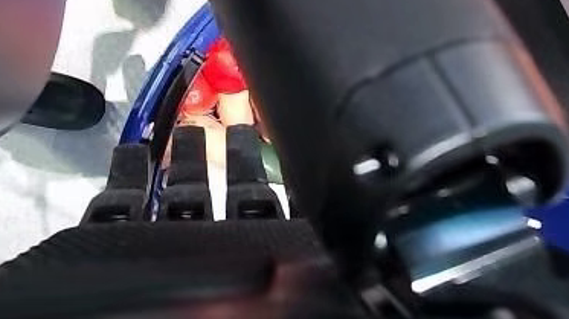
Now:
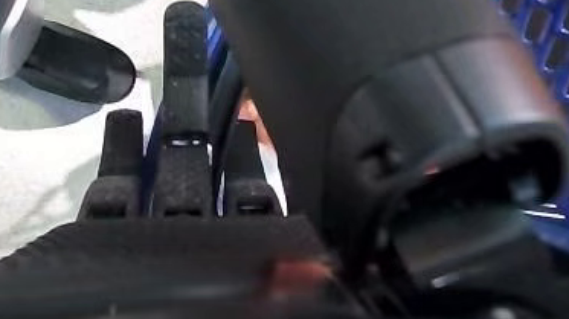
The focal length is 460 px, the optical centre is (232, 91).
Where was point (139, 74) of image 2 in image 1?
[106, 112]
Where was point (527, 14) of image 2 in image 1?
hidden
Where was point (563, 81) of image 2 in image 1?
hidden
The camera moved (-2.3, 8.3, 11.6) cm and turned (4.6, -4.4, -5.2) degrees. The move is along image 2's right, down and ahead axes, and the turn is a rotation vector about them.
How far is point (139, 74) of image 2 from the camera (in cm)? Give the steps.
Same point in image 1: (106, 112)
Lens distortion: small
Without the rotation = (106, 112) rotated by (-4.6, 4.4, 5.2) degrees = (140, 139)
Shift in y = 139 - 74 = 65 px
Pixels from centre = 139 - 91 = 48 px
Depth = (focal length * move down - pixels from centre * move ahead) / shift = (460 * 8.3 - 48 * 11.6) / 65 = (3818 - 556.8) / 65 = 3261.2 / 65 = 50.2 cm
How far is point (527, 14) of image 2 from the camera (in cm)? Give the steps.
Same point in image 1: hidden, so can't triangulate
Estimated depth ~ 30.2 cm
